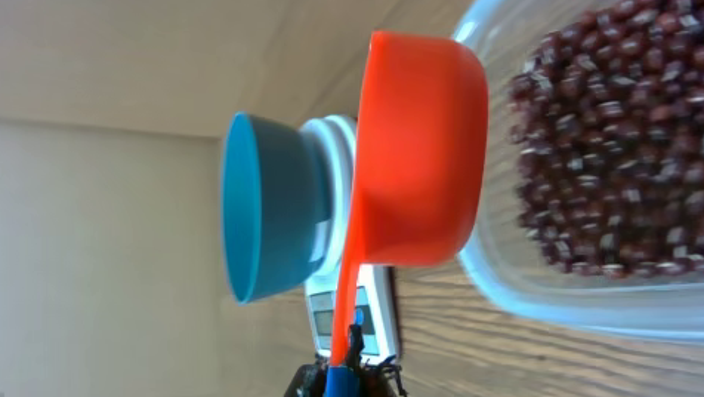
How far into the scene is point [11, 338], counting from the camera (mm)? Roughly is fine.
939 mm
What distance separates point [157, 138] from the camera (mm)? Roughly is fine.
1124 mm
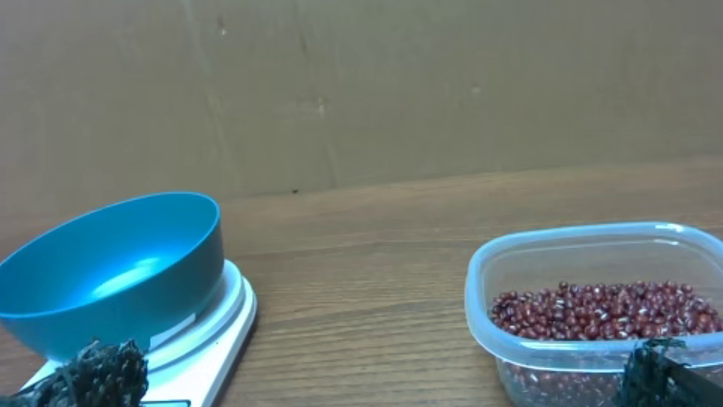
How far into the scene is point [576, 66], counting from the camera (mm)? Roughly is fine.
531 mm
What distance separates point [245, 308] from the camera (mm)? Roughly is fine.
409 mm
